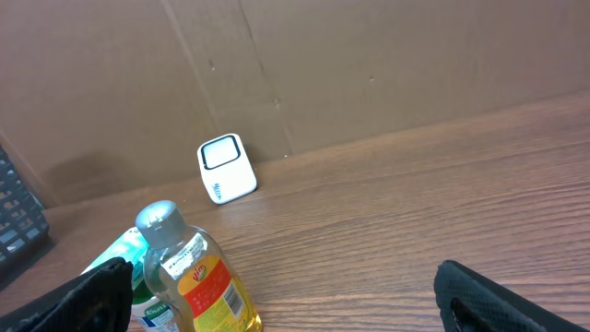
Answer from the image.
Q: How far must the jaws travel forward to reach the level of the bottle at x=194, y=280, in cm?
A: 9.8 centimeters or so.
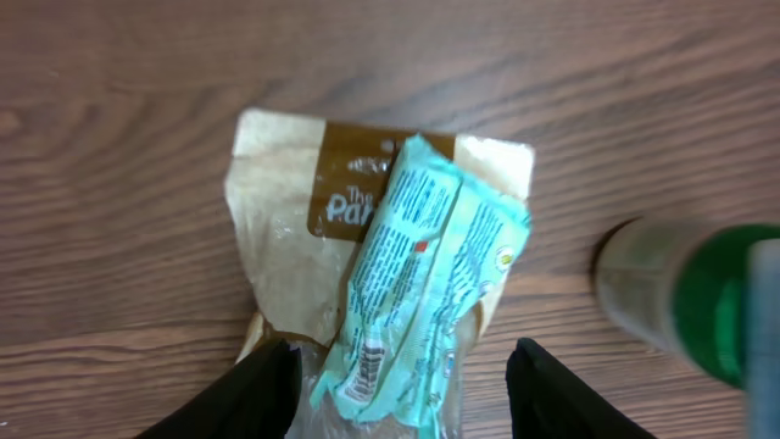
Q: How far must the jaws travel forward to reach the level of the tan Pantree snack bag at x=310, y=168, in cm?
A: 11.4 centimeters or so.
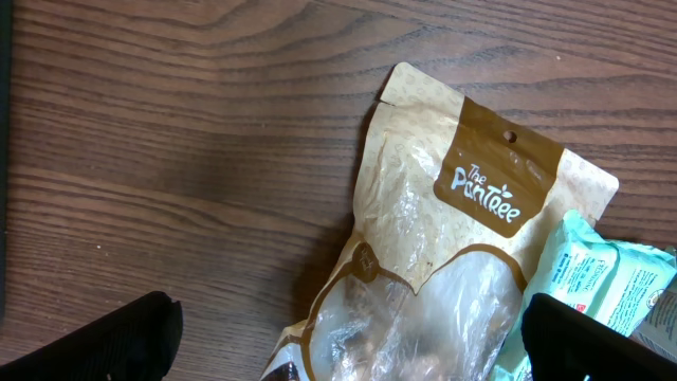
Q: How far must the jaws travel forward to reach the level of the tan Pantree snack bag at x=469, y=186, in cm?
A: 9.4 centimeters or so.
